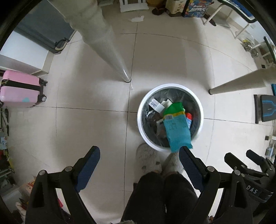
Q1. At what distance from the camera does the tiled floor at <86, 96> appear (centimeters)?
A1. 64 centimeters

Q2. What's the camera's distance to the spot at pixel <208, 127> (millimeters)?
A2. 606 millimeters

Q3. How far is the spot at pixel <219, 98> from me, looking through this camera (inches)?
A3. 23 inches

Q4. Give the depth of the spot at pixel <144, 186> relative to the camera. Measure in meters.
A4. 0.41 meters

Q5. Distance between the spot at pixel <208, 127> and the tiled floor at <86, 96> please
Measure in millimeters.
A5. 852 millimeters

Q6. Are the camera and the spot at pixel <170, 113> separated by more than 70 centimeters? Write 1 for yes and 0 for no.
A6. 0

